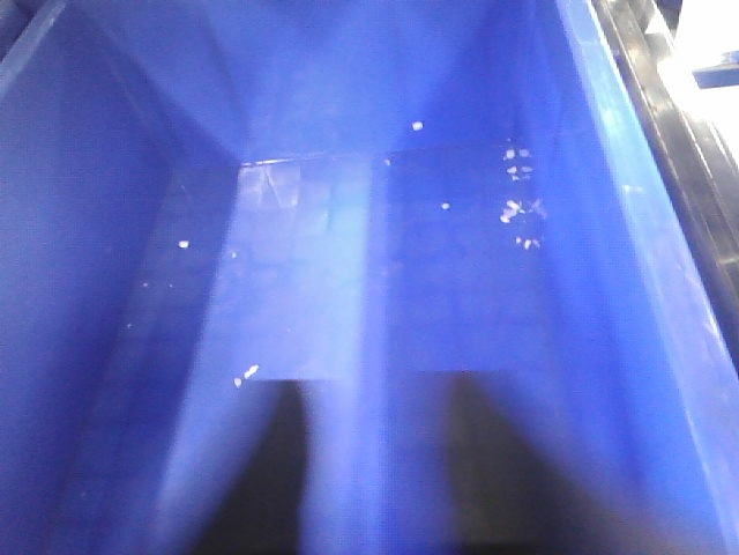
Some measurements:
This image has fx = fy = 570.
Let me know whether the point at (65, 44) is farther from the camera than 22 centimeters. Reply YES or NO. YES
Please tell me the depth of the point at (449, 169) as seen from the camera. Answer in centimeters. 48.9 centimeters
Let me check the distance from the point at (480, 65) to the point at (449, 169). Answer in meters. 0.087 meters
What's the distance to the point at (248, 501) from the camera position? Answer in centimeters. 7.8 centimeters
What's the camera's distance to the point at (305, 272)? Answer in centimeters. 44.1 centimeters
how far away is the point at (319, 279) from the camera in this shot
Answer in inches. 17.1 inches
